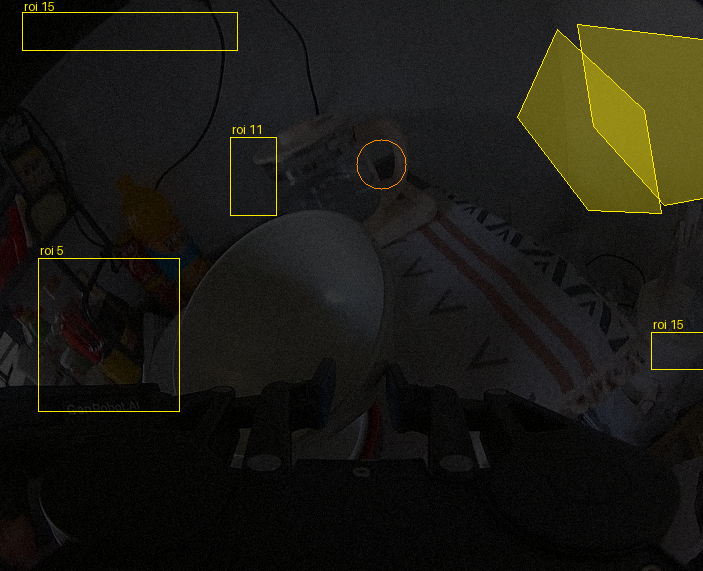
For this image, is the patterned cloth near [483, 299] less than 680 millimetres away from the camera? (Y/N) Y.
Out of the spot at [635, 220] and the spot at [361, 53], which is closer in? The spot at [361, 53].
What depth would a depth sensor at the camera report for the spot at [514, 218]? 899 millimetres.
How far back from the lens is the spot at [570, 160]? 837 millimetres.
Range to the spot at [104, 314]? 430 millimetres.
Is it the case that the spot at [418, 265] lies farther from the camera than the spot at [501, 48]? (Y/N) N.
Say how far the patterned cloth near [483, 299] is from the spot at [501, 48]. 643 millimetres.
